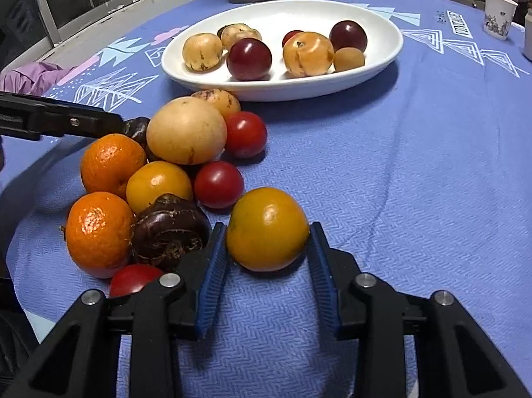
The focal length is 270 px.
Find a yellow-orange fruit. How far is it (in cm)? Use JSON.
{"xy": [267, 228], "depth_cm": 10.4}
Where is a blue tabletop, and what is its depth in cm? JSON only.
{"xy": [423, 183], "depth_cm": 14.5}
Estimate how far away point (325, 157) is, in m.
0.171
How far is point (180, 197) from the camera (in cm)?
13.3
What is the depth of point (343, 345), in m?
0.091
